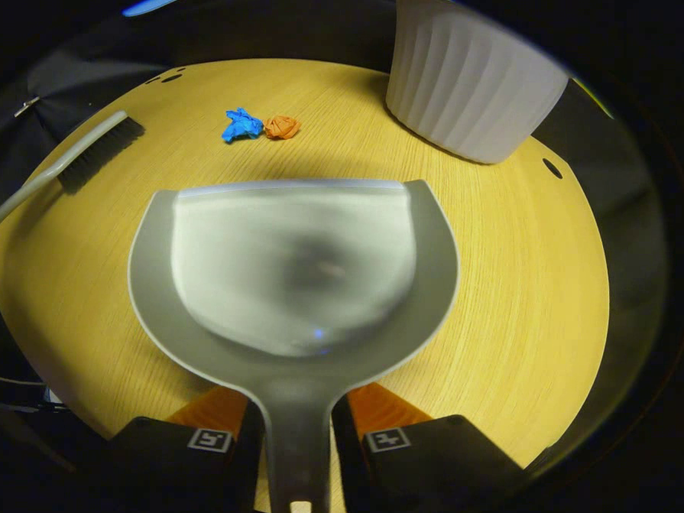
The camera is separated from point (x=239, y=215) by 180 mm.
distance from point (x=358, y=336) to point (x=502, y=306) is roughly 136 mm
The distance from the camera to point (x=184, y=167) minus the distance to point (x=319, y=342) comes out to 44 mm.
The camera is separated from point (x=358, y=336) by 161 mm.
Between point (x=502, y=306) and point (x=346, y=359), the object deeper in the scene is point (x=502, y=306).
